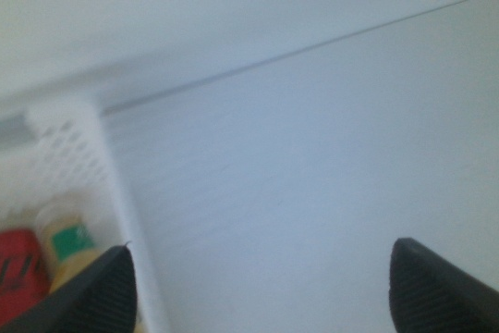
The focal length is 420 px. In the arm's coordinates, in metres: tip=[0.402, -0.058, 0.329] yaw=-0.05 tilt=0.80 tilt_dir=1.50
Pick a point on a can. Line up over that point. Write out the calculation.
Can: at (8, 257)
Going straight down, the gripper lands at: (256, 329)
Error right in the picture ≈ -0.225 m
Error up in the picture ≈ 0.068 m
Picture right, in the arm's axes = (cos(yaw), sin(yaw)) = (cos(-0.05), sin(-0.05)) = (0.999, -0.050)
Picture up, in the arm's axes = (-sin(yaw), cos(yaw)) = (0.050, 0.999)
Move = error right × picture right + error up × picture up = -0.225 × (0.999, -0.050) + 0.068 × (0.050, 0.999) = (-0.221, 0.079) m
Goal = tip + move = (0.402, -0.058) + (-0.221, 0.079) = (0.181, 0.021) m
Length of the move = √((-0.221)² + 0.079²) = 0.235 m
Lined up to begin with (within 0.02 m)? 0.235 ≥ 0.02, so no
